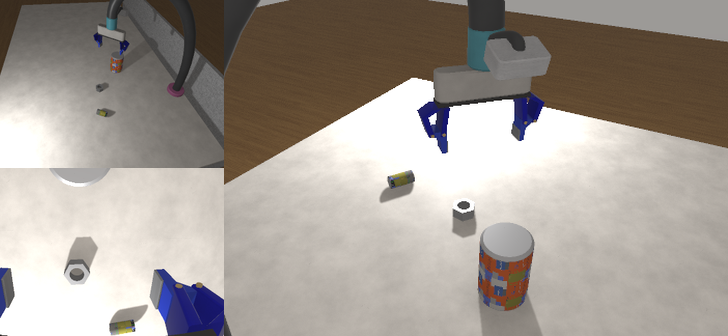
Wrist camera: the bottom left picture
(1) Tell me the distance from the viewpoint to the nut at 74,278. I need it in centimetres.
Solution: 36.7cm.
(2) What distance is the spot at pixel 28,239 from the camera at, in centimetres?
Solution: 34.0cm.
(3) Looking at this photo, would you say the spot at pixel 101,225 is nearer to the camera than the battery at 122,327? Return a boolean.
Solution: True
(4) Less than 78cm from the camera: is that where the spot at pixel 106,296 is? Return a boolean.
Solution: True
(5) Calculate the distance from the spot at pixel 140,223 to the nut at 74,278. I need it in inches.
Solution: 5.8in.
